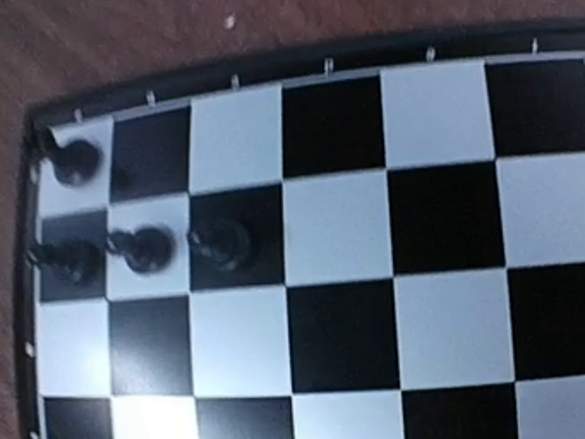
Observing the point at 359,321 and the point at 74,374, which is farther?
the point at 74,374

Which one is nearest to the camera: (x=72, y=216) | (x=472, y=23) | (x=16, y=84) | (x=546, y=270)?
(x=546, y=270)

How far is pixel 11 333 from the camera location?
0.714ft

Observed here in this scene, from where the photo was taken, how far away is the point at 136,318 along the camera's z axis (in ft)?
0.598

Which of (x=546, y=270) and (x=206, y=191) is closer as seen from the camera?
(x=546, y=270)

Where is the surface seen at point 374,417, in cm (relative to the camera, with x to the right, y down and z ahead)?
(2.2, 5.5, 15.4)

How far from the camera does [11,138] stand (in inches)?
9.39

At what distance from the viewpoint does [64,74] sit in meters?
0.236

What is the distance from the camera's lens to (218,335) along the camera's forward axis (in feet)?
0.565

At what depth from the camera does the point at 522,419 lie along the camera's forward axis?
14.1 cm

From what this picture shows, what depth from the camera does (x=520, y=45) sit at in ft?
0.536

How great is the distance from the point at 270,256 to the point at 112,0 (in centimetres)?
14.5

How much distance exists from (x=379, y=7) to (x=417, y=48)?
3.5cm

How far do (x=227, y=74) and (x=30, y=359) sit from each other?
0.397 ft

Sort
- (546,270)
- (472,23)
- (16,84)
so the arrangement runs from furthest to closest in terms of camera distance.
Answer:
(16,84) > (472,23) > (546,270)

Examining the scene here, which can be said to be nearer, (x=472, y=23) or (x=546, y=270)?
(x=546, y=270)

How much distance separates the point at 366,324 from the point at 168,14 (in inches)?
5.85

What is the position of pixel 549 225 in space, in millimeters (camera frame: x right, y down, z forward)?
(71, 1, 150)

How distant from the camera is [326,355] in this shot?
16.1 cm

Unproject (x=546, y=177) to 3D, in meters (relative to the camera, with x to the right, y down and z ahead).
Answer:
(0.071, -0.013, 0.153)

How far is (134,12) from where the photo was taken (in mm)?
231

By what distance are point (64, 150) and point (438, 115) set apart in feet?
0.402

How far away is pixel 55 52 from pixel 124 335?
0.445 ft
